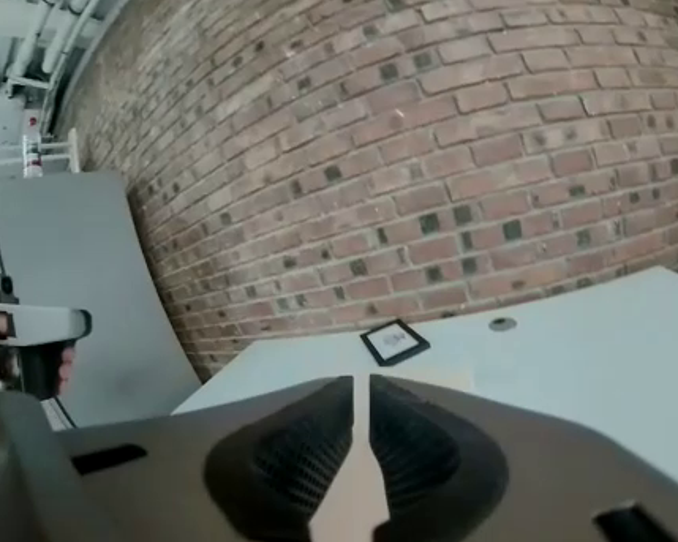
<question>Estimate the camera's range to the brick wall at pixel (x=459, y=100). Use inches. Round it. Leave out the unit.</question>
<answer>17</answer>
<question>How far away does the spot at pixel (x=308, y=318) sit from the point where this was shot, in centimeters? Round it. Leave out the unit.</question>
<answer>74</answer>
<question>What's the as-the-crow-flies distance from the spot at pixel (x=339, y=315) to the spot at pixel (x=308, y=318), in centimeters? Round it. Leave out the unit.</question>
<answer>10</answer>
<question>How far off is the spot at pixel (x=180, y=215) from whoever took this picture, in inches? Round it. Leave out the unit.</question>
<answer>32</answer>
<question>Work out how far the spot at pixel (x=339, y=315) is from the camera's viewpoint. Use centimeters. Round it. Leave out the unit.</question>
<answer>70</answer>
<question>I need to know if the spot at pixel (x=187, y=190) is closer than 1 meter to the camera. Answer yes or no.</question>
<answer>yes</answer>
